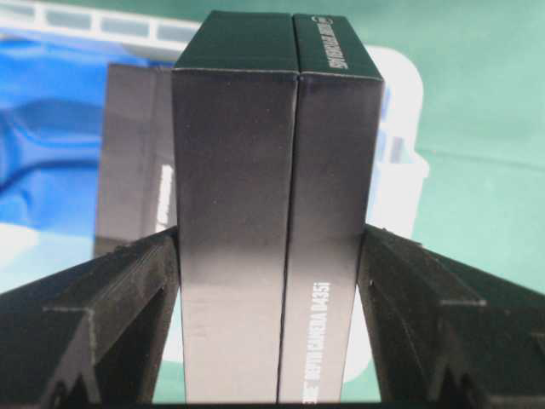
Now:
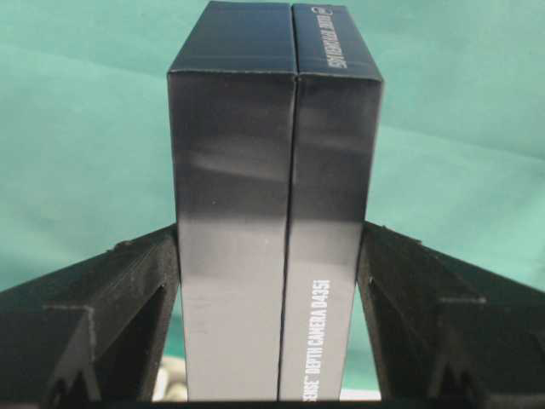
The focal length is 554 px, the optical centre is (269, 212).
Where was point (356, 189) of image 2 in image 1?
moved
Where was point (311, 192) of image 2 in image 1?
moved
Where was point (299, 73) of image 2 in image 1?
moved
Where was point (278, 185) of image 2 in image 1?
moved
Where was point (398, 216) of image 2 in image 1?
out of view
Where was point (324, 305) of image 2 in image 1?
moved
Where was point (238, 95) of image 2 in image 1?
moved
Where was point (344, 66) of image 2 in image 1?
moved
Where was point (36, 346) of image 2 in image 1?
on the gripper
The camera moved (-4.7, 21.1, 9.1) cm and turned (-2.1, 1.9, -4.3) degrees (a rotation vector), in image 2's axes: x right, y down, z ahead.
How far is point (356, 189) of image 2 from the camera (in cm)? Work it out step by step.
Same point in image 1: it moved, so can't triangulate
Estimated depth ≈ 13.2 cm
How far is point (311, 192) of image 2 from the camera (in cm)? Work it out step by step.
Same point in image 1: it moved, so can't triangulate
Estimated depth ≈ 13.1 cm
